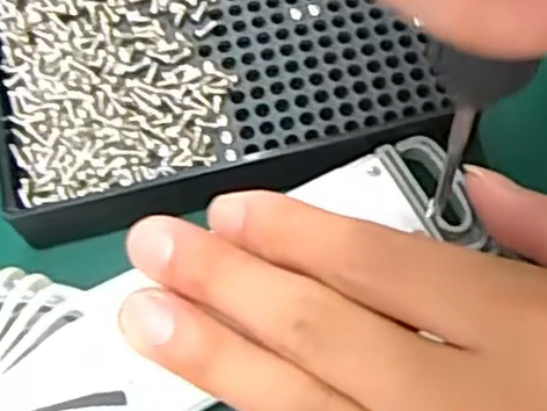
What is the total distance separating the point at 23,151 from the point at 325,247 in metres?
0.10

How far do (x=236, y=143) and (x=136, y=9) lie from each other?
0.06m

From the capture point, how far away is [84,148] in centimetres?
22.3

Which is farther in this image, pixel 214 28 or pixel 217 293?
pixel 214 28

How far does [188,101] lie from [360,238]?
0.08 metres

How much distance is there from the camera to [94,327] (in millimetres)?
184

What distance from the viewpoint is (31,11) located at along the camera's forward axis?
0.24 meters

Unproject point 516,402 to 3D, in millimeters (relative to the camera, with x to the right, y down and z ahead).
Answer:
(47, 38, 142)

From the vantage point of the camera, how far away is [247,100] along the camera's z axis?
0.751ft

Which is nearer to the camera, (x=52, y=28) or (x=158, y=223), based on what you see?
(x=158, y=223)

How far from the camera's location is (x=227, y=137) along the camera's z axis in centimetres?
22.5

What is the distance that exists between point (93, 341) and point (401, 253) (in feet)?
0.25

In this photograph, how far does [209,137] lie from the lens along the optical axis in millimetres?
224

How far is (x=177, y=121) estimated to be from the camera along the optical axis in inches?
8.87

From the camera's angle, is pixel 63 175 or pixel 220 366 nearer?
pixel 220 366

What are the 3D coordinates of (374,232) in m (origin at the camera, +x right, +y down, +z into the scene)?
(0.023, 0.006, 0.171)

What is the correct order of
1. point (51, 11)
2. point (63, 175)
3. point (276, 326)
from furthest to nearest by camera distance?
point (51, 11)
point (63, 175)
point (276, 326)

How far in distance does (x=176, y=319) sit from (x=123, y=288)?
0.071ft

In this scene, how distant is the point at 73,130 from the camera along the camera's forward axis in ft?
0.74

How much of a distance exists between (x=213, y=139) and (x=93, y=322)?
0.217 feet

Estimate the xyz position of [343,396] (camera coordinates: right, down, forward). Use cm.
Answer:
(1.5, 4.1, 16.2)

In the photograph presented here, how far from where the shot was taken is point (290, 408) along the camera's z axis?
165 millimetres

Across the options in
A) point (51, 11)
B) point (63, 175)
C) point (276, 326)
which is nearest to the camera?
point (276, 326)
